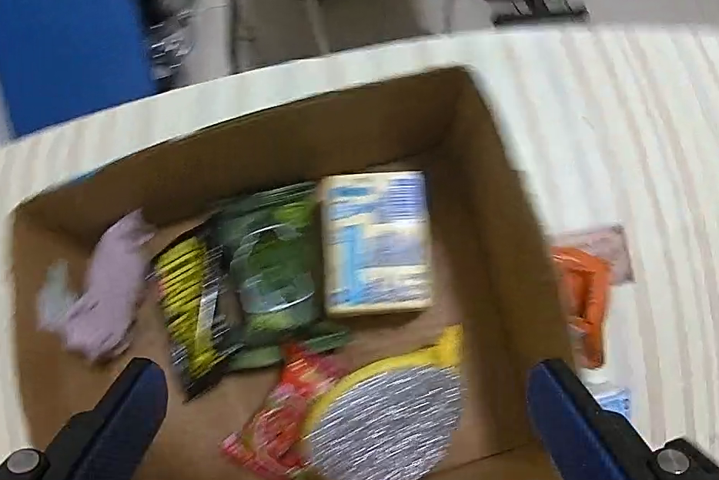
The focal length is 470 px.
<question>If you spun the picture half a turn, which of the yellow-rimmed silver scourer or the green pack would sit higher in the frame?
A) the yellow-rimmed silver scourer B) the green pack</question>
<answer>A) the yellow-rimmed silver scourer</answer>
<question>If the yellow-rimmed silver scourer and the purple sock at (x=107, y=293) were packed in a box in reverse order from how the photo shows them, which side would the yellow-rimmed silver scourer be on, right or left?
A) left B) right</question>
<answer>A) left</answer>
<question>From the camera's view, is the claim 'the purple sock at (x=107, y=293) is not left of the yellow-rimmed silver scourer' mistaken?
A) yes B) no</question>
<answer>A) yes</answer>
